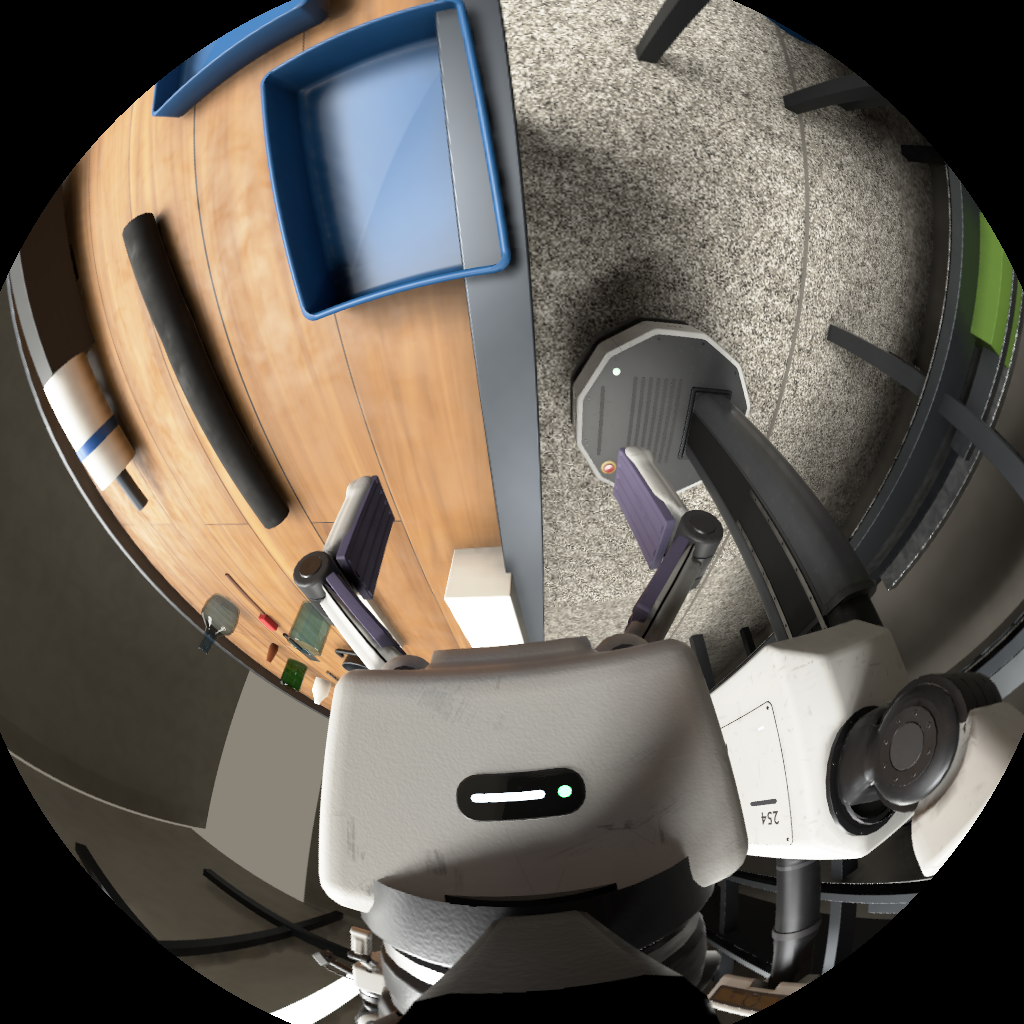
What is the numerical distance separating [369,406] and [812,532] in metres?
0.643

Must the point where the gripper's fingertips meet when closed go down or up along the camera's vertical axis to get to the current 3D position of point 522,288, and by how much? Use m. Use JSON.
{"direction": "up", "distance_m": 0.120}

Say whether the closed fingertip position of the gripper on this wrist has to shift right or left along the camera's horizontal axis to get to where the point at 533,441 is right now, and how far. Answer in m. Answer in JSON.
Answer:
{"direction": "right", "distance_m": 0.020}

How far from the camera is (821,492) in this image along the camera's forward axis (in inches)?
50.07

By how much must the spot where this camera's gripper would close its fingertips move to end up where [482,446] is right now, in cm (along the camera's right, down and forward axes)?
(-2.1, -4.6, 15.5)

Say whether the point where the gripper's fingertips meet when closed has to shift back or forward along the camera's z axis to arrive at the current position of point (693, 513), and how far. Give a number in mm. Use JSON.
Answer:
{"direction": "back", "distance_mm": 41}

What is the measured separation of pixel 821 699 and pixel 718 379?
2.766 feet

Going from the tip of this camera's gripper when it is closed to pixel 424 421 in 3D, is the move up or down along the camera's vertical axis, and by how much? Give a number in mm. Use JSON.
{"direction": "up", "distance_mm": 66}

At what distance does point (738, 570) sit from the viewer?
1713 millimetres

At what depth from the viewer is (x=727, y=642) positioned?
2.409 meters

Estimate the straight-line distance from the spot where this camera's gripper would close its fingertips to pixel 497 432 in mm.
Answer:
111

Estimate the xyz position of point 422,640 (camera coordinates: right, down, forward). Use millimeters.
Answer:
(-162, 233, 565)

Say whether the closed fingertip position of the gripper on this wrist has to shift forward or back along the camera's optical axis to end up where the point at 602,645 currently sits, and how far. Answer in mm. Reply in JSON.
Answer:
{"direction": "back", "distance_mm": 68}

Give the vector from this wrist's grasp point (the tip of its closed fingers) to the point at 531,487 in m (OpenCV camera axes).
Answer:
(0.020, -0.008, 0.133)

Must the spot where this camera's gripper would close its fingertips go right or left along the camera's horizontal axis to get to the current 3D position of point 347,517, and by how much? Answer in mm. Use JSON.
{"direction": "left", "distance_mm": 52}

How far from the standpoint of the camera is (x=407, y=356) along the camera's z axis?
0.775 feet

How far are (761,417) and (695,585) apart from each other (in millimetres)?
1411

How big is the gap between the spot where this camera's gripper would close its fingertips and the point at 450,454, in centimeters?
17.5

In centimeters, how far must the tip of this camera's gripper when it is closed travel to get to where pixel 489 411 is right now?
10.7

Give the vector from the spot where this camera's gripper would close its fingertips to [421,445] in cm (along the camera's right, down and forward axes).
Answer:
(-7.7, -4.8, 15.7)
